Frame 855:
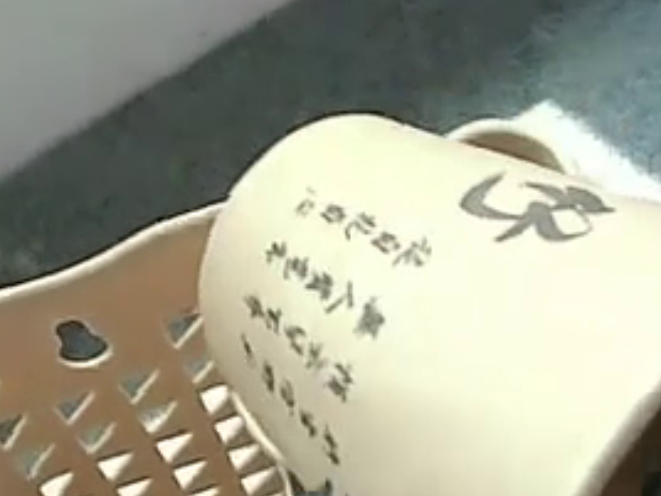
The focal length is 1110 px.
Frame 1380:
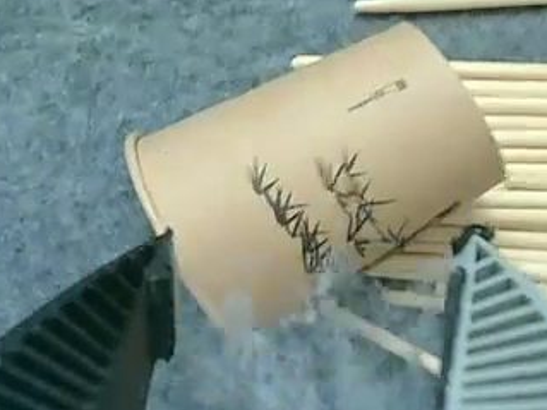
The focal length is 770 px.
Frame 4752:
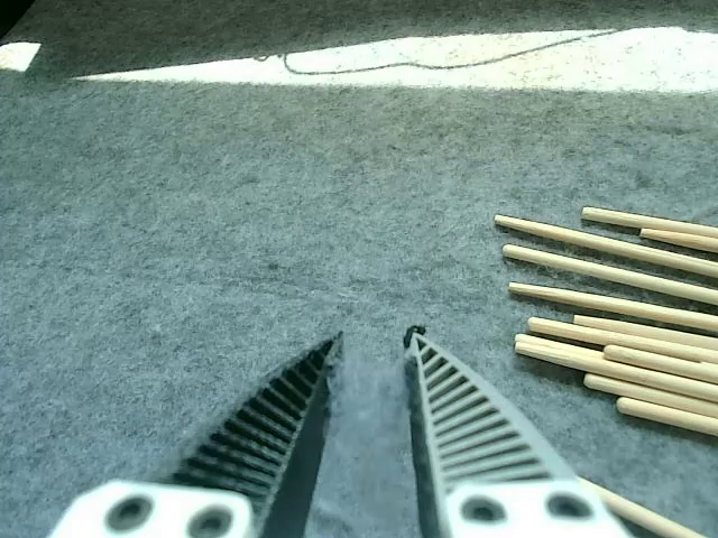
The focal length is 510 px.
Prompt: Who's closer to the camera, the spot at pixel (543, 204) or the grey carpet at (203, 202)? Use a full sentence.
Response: Of the spot at pixel (543, 204) and the grey carpet at (203, 202), nearest the camera position is the spot at pixel (543, 204).

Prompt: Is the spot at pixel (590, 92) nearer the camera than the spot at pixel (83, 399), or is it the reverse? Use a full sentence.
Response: The nearer to the camera, of the spot at pixel (590, 92) and the spot at pixel (83, 399), is the spot at pixel (83, 399).

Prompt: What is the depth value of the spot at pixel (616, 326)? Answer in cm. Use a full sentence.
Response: In camera coordinates, the spot at pixel (616, 326) has a depth of 19.4cm.

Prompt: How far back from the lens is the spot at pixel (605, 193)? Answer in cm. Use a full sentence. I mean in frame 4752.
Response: The depth of the spot at pixel (605, 193) is 23.3cm.

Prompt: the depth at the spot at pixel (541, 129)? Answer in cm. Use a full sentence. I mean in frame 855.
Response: The estimated depth of the spot at pixel (541, 129) from the camera is 43.9cm.

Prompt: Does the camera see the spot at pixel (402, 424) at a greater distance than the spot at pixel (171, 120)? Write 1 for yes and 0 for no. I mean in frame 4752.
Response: 0

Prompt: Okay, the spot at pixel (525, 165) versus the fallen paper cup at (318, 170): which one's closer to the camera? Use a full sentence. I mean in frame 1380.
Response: Out of the spot at pixel (525, 165) and the fallen paper cup at (318, 170), closest to the camera is the fallen paper cup at (318, 170).

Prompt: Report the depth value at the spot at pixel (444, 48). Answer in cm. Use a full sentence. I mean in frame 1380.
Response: The distance between the camera and the spot at pixel (444, 48) comes out to 25.5cm.

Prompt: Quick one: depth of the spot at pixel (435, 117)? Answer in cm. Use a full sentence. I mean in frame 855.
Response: The z-distance from the camera to the spot at pixel (435, 117) is 45.0cm.

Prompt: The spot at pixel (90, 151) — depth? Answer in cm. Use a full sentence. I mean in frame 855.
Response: From the look of it, the spot at pixel (90, 151) is 46.5cm from the camera.

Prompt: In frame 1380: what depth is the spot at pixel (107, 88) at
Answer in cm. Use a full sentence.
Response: The spot at pixel (107, 88) sits 26.6cm from the camera.

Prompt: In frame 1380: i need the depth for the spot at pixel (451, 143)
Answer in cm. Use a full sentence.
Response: The spot at pixel (451, 143) sits 20.1cm from the camera.

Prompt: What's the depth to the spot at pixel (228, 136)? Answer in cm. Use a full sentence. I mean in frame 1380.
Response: The distance between the camera and the spot at pixel (228, 136) comes out to 20.3cm.

